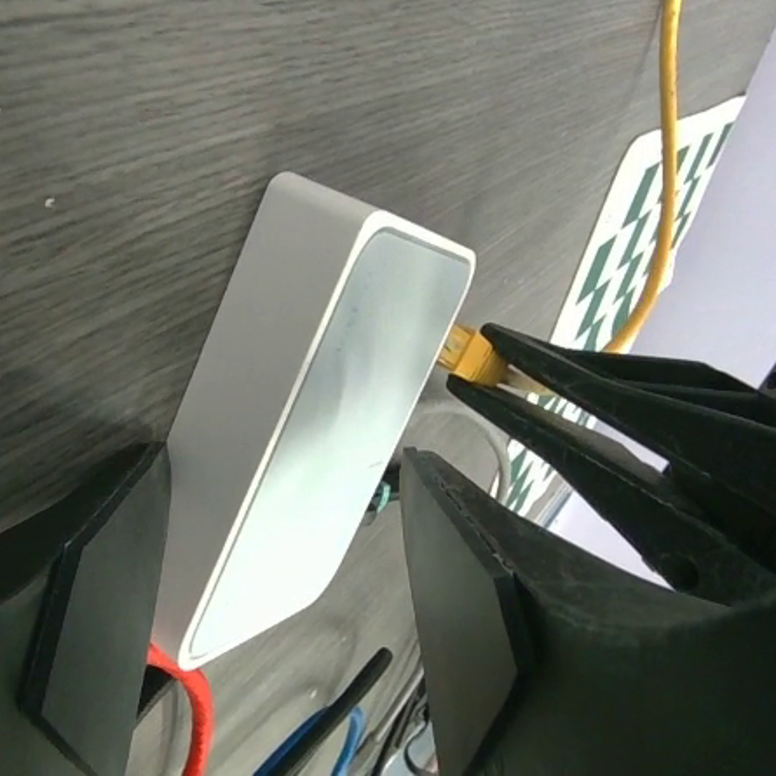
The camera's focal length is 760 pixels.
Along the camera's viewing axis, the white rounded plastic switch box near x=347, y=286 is 14 cm out.
